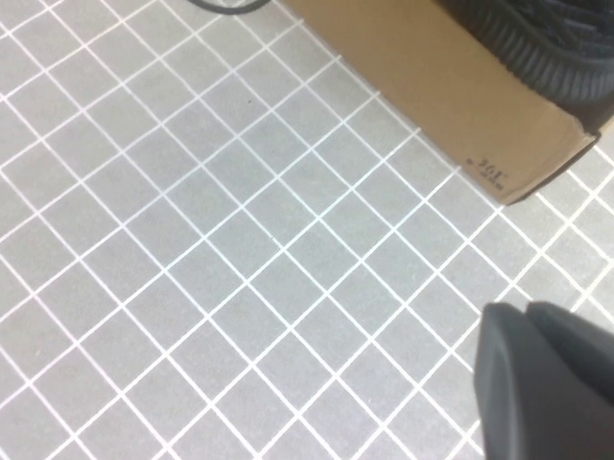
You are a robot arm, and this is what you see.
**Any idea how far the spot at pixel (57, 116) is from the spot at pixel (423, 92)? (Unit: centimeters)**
They're about 29.2 cm apart.

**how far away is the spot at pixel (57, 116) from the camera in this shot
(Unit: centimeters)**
It's 46.5 cm away.

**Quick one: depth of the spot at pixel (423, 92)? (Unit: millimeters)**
The depth is 459 mm.

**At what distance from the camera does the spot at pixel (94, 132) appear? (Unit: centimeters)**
The camera is 46.4 cm from the spot at pixel (94, 132).

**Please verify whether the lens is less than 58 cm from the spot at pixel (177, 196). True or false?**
true

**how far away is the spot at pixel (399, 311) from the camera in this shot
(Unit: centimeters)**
About 44.8 cm from the camera.

